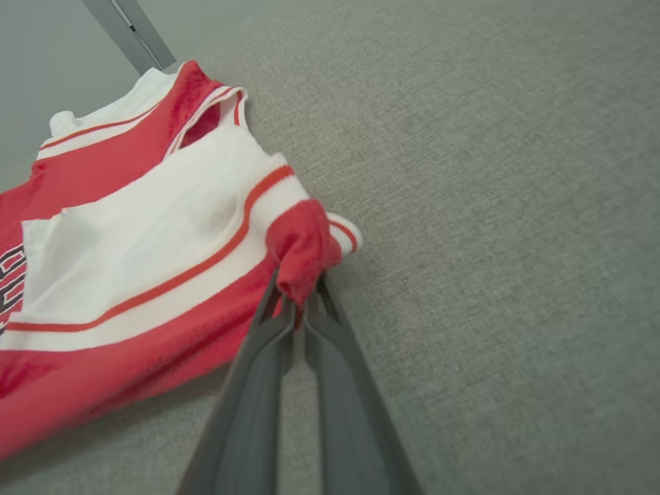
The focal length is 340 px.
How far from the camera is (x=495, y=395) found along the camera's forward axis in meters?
0.11

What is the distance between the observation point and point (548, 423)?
0.327 feet

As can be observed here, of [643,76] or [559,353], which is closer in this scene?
[559,353]

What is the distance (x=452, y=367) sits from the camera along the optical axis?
0.369ft

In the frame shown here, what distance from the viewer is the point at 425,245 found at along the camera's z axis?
13.4cm

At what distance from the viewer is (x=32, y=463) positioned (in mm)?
132

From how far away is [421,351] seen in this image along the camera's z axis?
0.12m

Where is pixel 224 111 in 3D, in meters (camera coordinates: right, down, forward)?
(-0.062, -0.081, 0.193)

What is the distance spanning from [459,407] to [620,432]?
0.129ft

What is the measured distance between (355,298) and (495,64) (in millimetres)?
135

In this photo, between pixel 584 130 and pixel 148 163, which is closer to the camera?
pixel 584 130

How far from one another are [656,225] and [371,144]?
0.11 metres

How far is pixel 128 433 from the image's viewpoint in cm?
12.8

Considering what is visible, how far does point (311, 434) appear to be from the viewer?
11.3cm

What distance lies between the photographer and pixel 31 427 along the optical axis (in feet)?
0.39

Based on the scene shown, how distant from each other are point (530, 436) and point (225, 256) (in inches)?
4.62

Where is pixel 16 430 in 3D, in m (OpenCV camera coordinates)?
(-0.125, 0.074, 0.117)

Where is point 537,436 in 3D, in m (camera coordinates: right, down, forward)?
(0.057, 0.052, 0.099)

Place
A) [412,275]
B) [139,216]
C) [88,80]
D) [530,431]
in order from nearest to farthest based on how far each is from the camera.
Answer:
1. [530,431]
2. [412,275]
3. [139,216]
4. [88,80]

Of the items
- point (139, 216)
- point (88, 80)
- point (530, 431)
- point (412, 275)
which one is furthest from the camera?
point (88, 80)

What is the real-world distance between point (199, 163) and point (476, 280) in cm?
13.7

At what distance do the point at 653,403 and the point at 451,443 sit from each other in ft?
0.17

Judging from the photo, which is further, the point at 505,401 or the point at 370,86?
the point at 370,86
